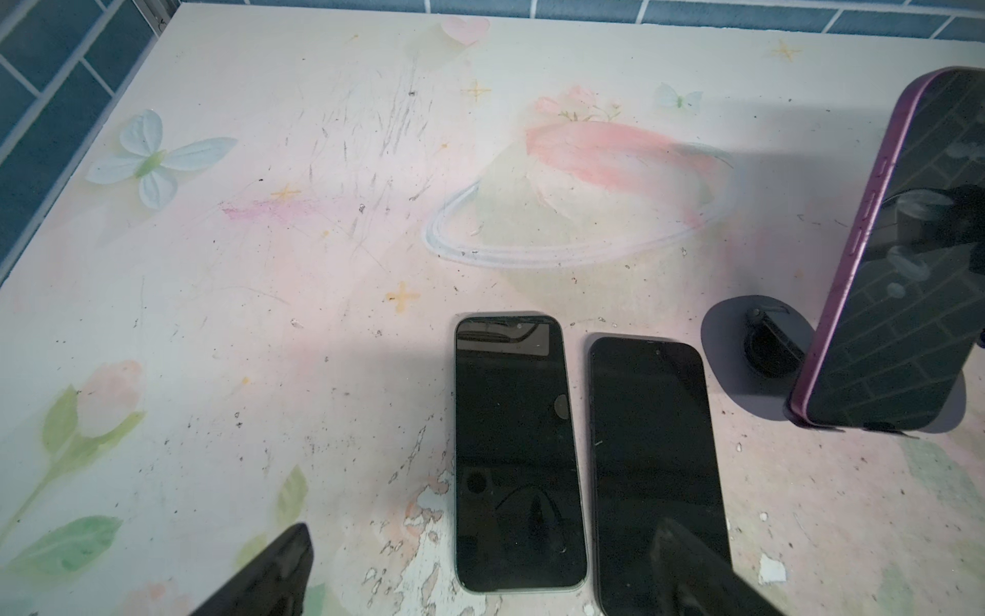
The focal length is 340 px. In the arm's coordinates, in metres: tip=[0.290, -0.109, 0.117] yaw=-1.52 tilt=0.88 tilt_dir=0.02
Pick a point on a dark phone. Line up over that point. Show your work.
Dark phone: at (517, 493)
Going straight down, the gripper lands at: (468, 519)
Offset right in the image ≈ 0.029 m
Offset up in the image ≈ 0.013 m
Image right, in the arm's axes = (cos(yaw), sin(yaw)) = (cos(-1.52), sin(-1.52)) = (0.051, -0.999)
Image up, in the arm's axes = (-sin(yaw), cos(yaw)) = (0.999, 0.051)
Move = offset right × image right + offset up × image up = 0.029 × (0.051, -0.999) + 0.013 × (0.999, 0.051) = (0.014, -0.028) m
Target = tip + move = (0.290, -0.109) + (0.014, -0.028) = (0.304, -0.137) m
Length of the move = √(0.014² + (-0.028)²) = 0.031 m
Lined up before the move (within 0.02 m)? 0.031 ≥ 0.02, so no
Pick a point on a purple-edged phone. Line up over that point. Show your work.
Purple-edged phone: at (877, 343)
Going straight down, the gripper lands at: (468, 519)
Offset right in the image ≈ 0.190 m
Offset up in the image ≈ 0.071 m
Image right, in the arm's axes = (cos(yaw), sin(yaw)) = (cos(-1.52), sin(-1.52)) = (0.051, -0.999)
Image up, in the arm's axes = (-sin(yaw), cos(yaw)) = (0.999, 0.051)
Move = offset right × image right + offset up × image up = 0.190 × (0.051, -0.999) + 0.071 × (0.999, 0.051) = (0.081, -0.186) m
Target = tip + move = (0.290, -0.109) + (0.081, -0.186) = (0.371, -0.295) m
Length of the move = √(0.081² + (-0.186)²) = 0.203 m
Lined up before the move (within 0.02 m)? 0.203 ≥ 0.02, so no
